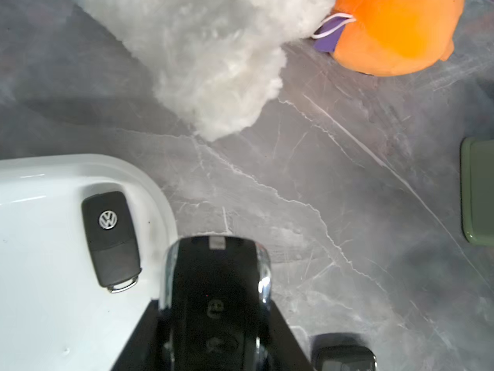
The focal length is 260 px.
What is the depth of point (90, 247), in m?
0.184
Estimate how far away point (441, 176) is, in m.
0.324
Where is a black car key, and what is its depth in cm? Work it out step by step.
Position in the image: (107, 216)
Edges: (89, 247), (135, 237)
Apparent size = sqrt((135 - 89)^2 + (247 - 237)^2) = 47 px
Real size ≈ 3.2 cm
Distance from the camera = focal length * real size / apparent size = 260 * 3.2 / 47 = 17.7 cm
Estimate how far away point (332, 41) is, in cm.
23.7
